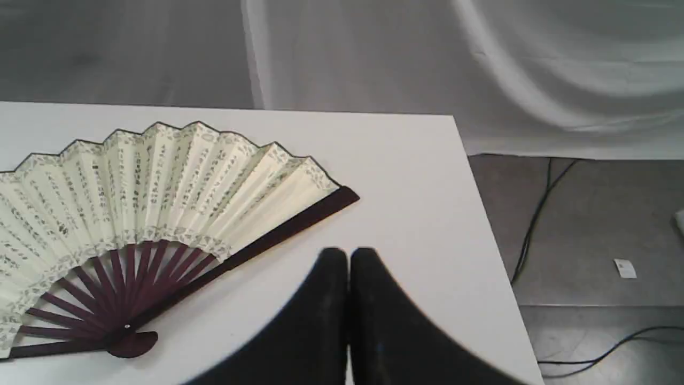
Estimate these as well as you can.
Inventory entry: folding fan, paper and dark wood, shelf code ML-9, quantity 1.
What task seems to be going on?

Handling a folding fan

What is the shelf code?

ML-9

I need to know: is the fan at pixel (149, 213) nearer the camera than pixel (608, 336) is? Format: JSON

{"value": true}

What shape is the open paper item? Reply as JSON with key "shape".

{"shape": "semicircular"}

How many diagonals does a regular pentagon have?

A regular pentagon has five diagonals.

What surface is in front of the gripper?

A white tabletop

